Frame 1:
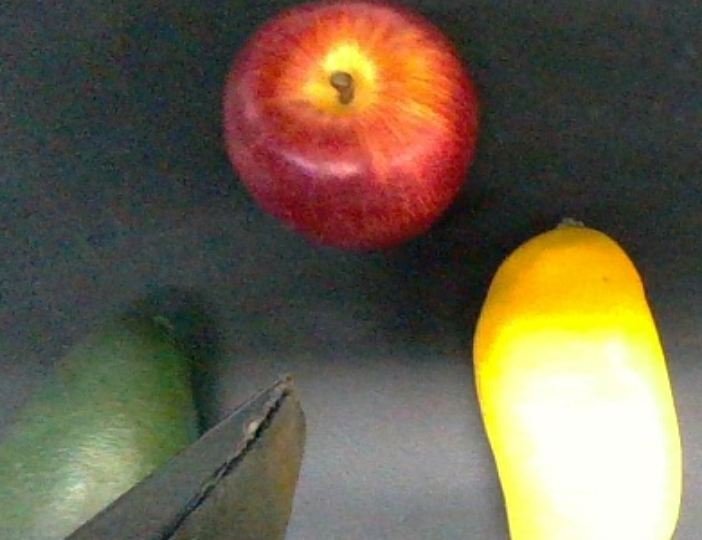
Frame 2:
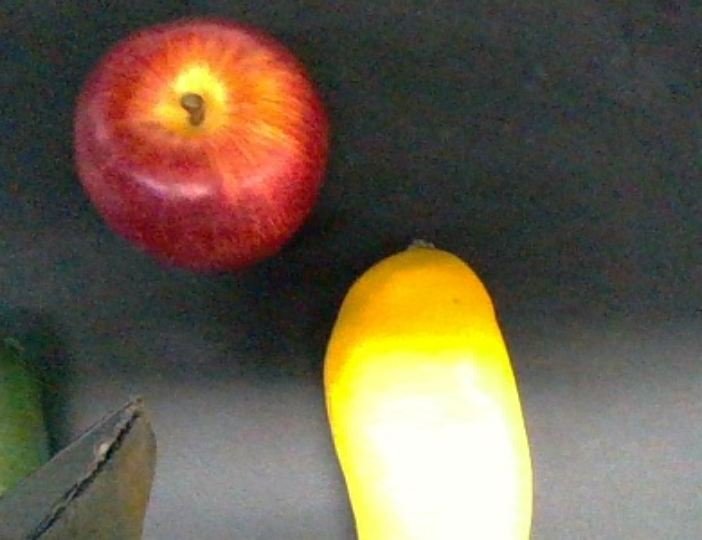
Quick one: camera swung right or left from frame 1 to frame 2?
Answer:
right
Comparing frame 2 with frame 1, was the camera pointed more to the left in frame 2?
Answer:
no
